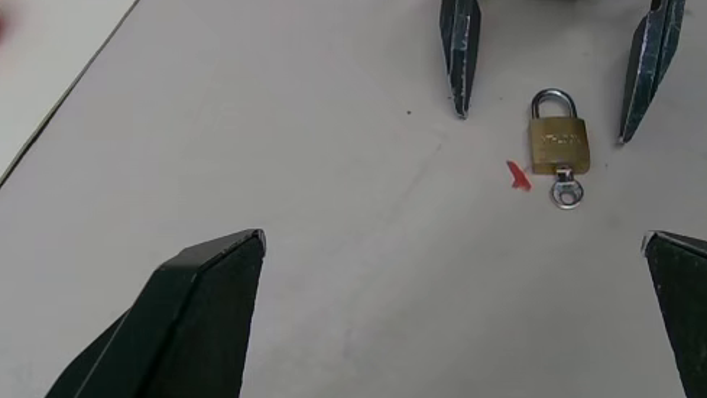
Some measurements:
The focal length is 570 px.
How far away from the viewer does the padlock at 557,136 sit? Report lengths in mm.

Approximately 229 millimeters.

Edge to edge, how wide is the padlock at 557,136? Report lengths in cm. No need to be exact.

Approximately 2 centimeters.

